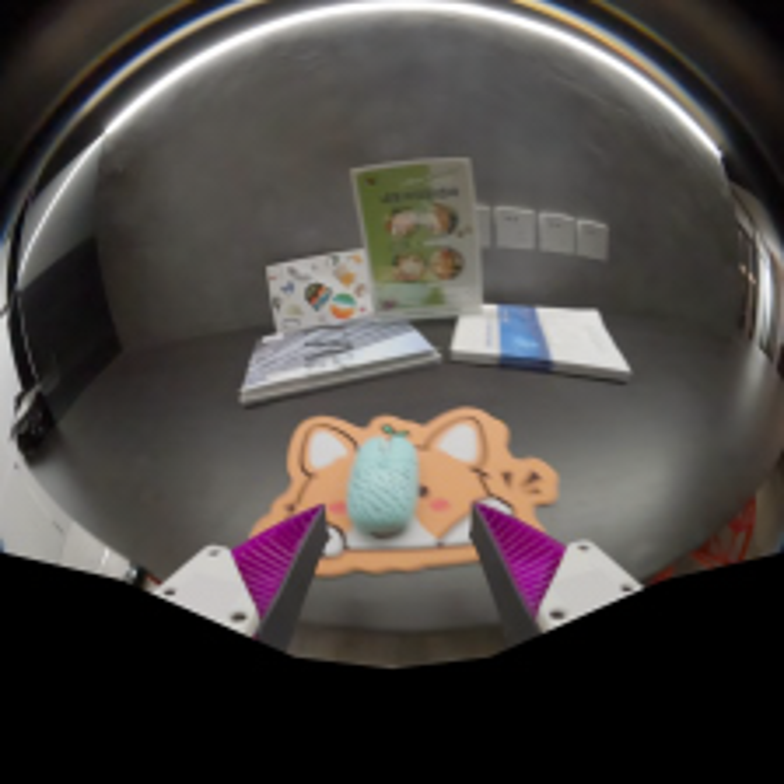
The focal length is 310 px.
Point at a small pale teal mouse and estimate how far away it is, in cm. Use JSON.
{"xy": [386, 474], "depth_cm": 24.1}
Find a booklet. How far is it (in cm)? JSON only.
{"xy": [418, 218], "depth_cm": 48.1}
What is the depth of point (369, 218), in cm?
48.6
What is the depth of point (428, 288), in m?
0.554
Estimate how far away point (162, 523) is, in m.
0.233
